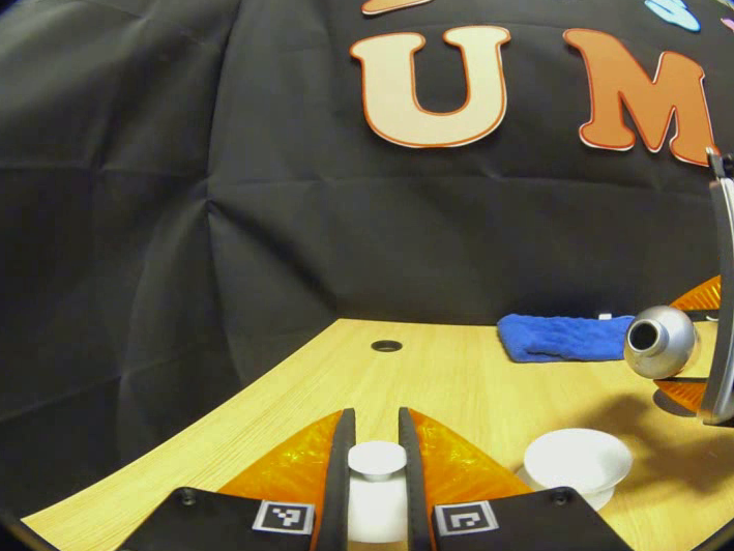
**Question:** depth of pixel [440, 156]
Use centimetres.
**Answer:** 56.3cm

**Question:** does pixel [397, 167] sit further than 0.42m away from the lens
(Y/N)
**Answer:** Y

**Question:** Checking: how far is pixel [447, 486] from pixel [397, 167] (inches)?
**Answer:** 23.5in

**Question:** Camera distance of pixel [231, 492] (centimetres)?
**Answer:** 7.1cm

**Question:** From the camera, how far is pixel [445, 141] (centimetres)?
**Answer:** 55.1cm

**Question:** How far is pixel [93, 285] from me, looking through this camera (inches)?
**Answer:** 14.2in

